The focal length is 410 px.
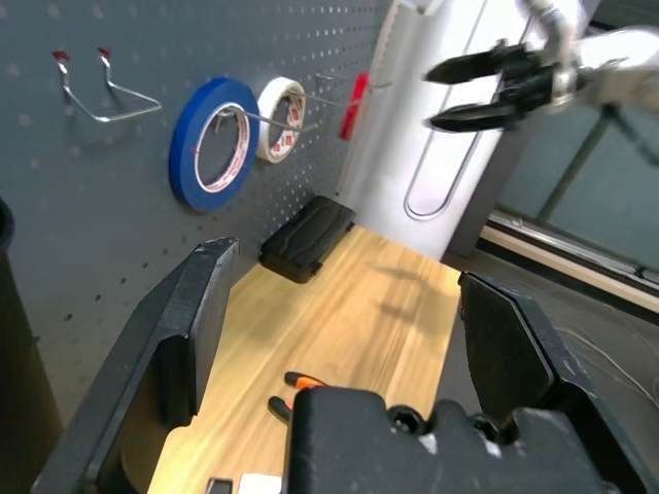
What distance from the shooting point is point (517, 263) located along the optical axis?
192.1 cm

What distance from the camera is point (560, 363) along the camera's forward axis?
3.30 inches

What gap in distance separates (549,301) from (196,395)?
196.0 cm

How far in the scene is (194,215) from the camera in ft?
1.262

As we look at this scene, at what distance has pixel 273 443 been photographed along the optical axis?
15.26 inches

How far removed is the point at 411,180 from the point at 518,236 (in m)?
1.169

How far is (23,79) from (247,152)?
0.700 ft

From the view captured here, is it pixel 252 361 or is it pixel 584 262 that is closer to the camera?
pixel 252 361

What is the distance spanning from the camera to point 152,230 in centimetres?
33.7

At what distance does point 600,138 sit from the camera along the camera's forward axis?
5.594ft

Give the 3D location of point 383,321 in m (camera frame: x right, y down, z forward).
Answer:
(0.075, 0.099, 0.552)

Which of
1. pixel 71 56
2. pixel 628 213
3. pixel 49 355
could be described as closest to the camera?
pixel 71 56

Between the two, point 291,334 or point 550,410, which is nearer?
point 550,410

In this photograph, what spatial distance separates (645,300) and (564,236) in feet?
1.378

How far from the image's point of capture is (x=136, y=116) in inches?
10.70

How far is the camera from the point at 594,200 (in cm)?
183.7

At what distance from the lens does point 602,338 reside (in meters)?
1.645

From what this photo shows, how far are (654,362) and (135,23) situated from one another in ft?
6.699

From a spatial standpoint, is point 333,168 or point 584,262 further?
point 584,262

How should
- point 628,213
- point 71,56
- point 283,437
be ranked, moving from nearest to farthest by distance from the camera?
1. point 71,56
2. point 283,437
3. point 628,213

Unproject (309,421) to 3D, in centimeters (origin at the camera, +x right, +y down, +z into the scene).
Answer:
(-0.3, 2.5, 5.8)

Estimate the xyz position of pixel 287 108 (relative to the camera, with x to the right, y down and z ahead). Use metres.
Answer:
(-0.046, -0.159, 0.463)

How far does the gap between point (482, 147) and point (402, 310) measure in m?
0.533
